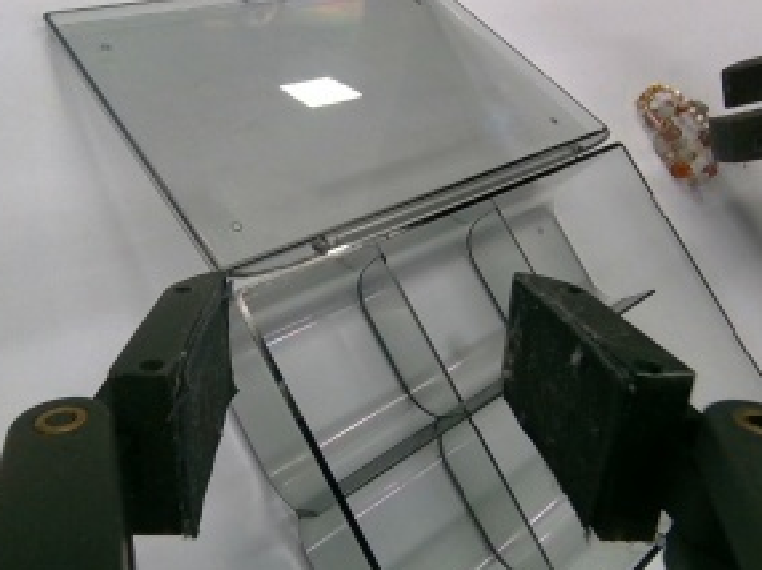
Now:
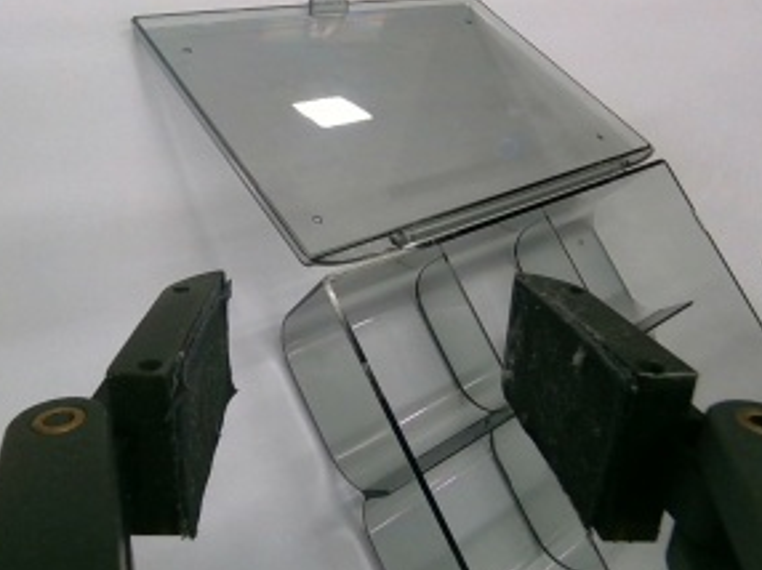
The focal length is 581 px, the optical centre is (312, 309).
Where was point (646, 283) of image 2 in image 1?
[608, 272]
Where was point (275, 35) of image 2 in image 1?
[205, 26]
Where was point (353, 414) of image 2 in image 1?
[277, 432]
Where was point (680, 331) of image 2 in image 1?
[643, 320]
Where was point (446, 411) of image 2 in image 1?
[393, 417]
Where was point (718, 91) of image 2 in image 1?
[686, 65]
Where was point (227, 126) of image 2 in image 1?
[152, 126]
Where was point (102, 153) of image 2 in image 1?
[12, 162]
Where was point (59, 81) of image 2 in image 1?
out of view
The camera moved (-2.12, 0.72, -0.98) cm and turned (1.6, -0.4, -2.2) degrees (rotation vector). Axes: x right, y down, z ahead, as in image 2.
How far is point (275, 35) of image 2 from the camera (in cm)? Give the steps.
Same point in image 1: (205, 26)
Lens distortion: small
Without the rotation = (205, 26) rotated by (-1.6, 0.4, 2.2) degrees = (221, 42)
Disparity in x = 221 - 275 = -54 px
Pixels from centre = 221 - 312 = -91 px
Depth = (focal length · move right - pixels from centre · move ahead) / disparity = (581 · (-2.12) - (-91) · (-0.98)) / (-54) = (-1231.72 - 89.18) / (-54) = -1320.9 / (-54) = 24.5 cm
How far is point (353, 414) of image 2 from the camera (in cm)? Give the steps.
Same point in image 1: (277, 432)
Lens distortion: small
Without the rotation = (277, 432) rotated by (-1.6, 0.4, 2.2) degrees = (276, 448)
Disparity in x = 276 - 353 = -77 px
Pixels from centre = 276 - 312 = -36 px
Depth = (focal length · move right - pixels from centre · move ahead) / disparity = (581 · (-2.12) - (-36) · (-0.98)) / (-77) = (-1231.72 - 35.28) / (-77) = -1267 / (-77) = 16.5 cm
